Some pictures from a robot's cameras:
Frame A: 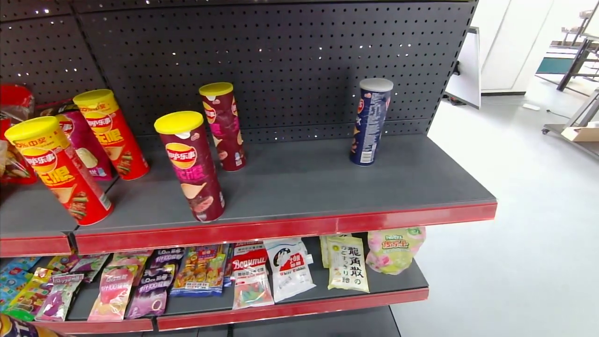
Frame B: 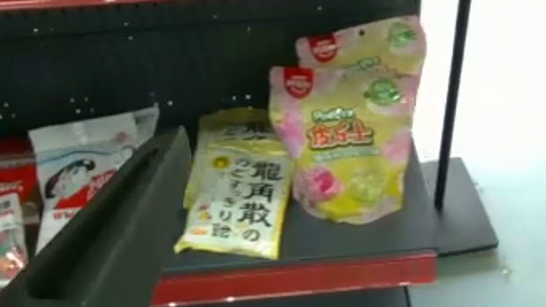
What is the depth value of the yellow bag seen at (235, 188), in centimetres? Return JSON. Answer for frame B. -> {"value_cm": 71.0}
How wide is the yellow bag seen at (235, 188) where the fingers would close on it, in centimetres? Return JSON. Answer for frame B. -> {"value_cm": 11.8}
